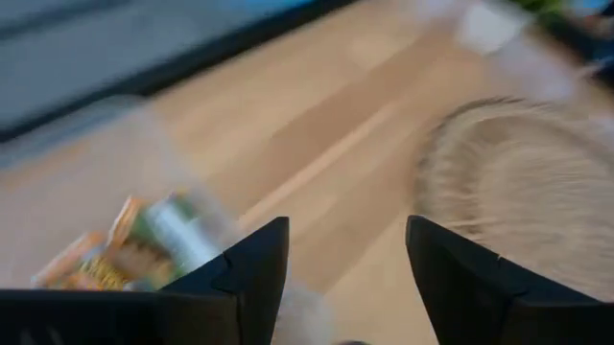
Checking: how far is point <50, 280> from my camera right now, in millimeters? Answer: 205
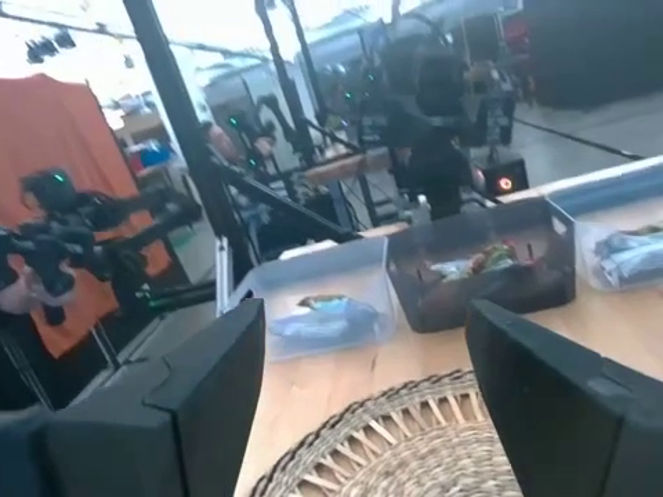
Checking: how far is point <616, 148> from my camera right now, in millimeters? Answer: 3556
